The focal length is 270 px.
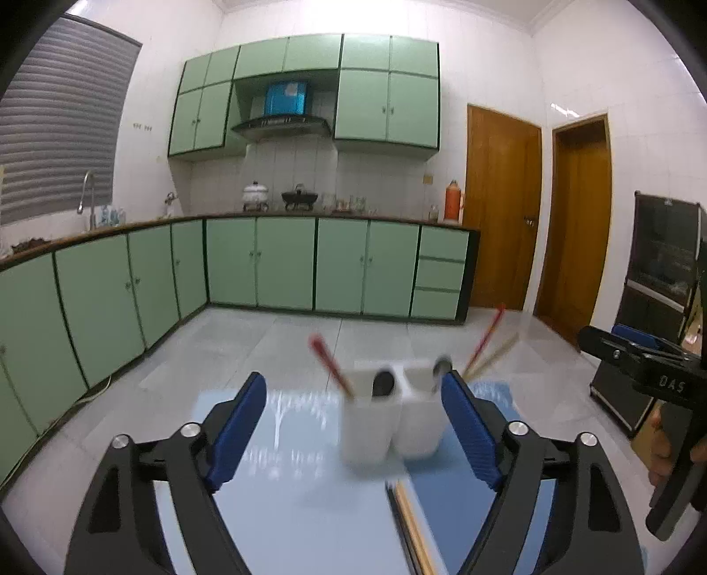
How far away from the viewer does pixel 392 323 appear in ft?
6.800

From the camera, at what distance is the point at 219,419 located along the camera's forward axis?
8.3 centimetres

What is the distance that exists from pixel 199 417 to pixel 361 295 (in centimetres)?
170.8

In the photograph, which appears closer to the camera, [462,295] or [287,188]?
[462,295]

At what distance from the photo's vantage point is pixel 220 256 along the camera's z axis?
6.443ft

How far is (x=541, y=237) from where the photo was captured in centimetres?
224.6

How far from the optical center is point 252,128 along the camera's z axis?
1.707 m

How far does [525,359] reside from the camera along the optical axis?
1583 millimetres

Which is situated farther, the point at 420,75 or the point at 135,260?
the point at 420,75

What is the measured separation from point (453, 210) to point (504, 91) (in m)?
1.627

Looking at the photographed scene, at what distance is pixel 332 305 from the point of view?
6.769 ft

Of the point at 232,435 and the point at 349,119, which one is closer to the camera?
the point at 232,435

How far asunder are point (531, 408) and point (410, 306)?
1.170 m

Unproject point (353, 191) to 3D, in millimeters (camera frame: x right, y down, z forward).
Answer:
(-2, -968, 2276)

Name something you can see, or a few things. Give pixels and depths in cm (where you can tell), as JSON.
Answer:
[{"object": "dark spoon", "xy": [383, 383], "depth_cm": 33.7}, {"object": "dark cabinet", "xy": [654, 283]}, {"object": "white two-compartment utensil holder", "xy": [391, 420], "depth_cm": 29.6}, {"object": "pale blue table", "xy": [287, 487], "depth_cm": 27.3}]

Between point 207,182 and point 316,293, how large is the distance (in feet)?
5.482

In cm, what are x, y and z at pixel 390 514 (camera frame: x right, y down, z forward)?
(4.4, 25.1, 24.4)

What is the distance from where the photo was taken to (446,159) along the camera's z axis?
212.9 cm
